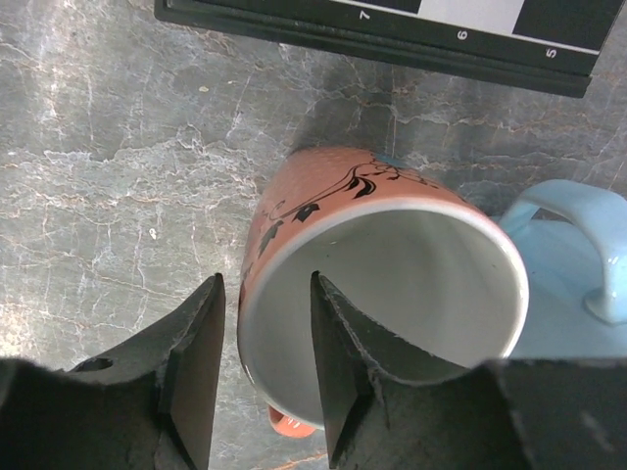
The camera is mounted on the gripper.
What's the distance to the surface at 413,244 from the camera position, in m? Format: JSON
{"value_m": 0.173}

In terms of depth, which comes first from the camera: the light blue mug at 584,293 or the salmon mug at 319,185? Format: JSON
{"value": "salmon mug"}

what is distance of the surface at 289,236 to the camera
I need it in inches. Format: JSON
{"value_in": 4.1}

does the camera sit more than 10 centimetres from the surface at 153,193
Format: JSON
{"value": true}

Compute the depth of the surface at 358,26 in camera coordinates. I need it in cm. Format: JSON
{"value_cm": 14.5}

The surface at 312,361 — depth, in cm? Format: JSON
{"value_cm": 14.7}

